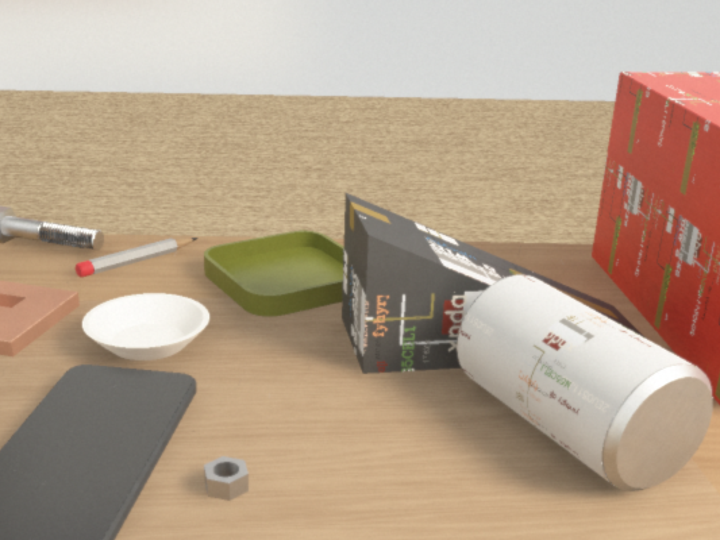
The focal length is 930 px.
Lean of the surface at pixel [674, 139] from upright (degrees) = 0 degrees
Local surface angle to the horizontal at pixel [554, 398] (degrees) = 80 degrees
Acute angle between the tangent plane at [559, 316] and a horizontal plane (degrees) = 15 degrees
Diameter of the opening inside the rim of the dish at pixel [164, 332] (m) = 0.069 metres
